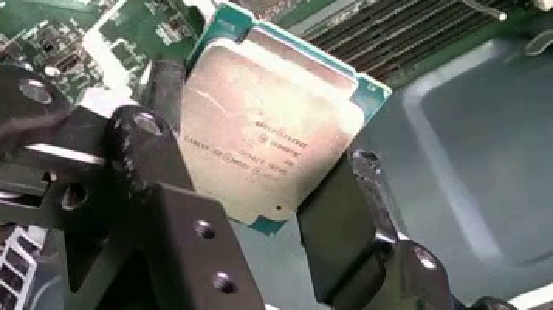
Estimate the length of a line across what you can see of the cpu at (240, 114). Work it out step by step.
Physical span ~ 4.2 cm
Edge pixels: (184, 84), (334, 164)
Span in pixels = sqrt((334 - 184)**2 + (164 - 84)**2) = 170 px
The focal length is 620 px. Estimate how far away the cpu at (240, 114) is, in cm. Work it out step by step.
Distance = focal length * physical span / span in pixels = 620 * 4.2 / 170 = 15.3 cm
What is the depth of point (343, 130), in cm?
14.7
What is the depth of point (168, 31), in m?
0.29
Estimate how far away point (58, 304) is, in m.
0.36
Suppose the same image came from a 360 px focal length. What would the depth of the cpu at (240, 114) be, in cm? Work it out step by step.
Distance = focal length * physical span / span in pixels = 360 * 4.2 / 170 = 8.9 cm
